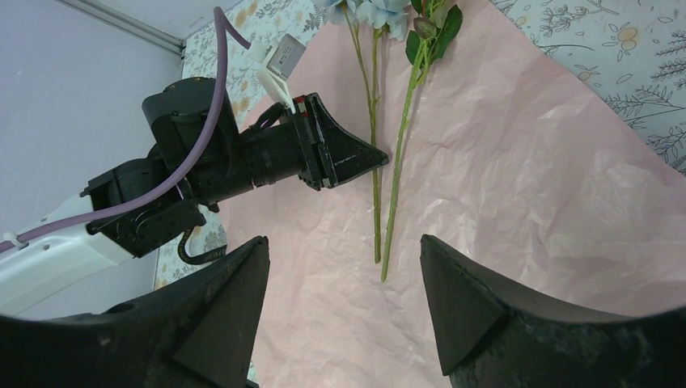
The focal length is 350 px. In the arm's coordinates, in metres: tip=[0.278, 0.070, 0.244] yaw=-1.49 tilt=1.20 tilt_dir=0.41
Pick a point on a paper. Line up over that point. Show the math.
Paper: pixel (536, 185)
Spot straight below the gripper: (504, 256)
Offset right in the image ≈ 0.035 m
Offset up in the image ≈ 0.060 m
Image right, in the arm's axes = (cos(yaw), sin(yaw)) = (cos(-1.49), sin(-1.49)) = (0.081, -0.997)
Image up, in the arm's axes = (-sin(yaw), cos(yaw)) = (0.997, 0.081)
Move = offset right · image right + offset up · image up = 0.035 · (0.081, -0.997) + 0.060 · (0.997, 0.081) = (0.063, -0.030) m
Goal = tip + move = (0.278, 0.070) + (0.063, -0.030) = (0.341, 0.040) m
Distance to move = √(0.063² + (-0.030)²) = 0.070 m
Already lined up (within 0.02 m)? 0.070 ≥ 0.02, so no
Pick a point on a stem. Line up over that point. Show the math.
Stem: pixel (422, 48)
Spot straight below the gripper: (504, 256)
Offset right in the image ≈ -0.058 m
Offset up in the image ≈ 0.226 m
Image right, in the arm's axes = (cos(yaw), sin(yaw)) = (cos(-1.49), sin(-1.49)) = (0.081, -0.997)
Image up, in the arm's axes = (-sin(yaw), cos(yaw)) = (0.997, 0.081)
Move = offset right · image right + offset up · image up = -0.058 · (0.081, -0.997) + 0.226 · (0.997, 0.081) = (0.221, 0.076) m
Goal = tip + move = (0.278, 0.070) + (0.221, 0.076) = (0.499, 0.146) m
Distance to move = √(0.221² + 0.076²) = 0.234 m
Already lined up (within 0.02 m)? 0.234 ≥ 0.02, so no
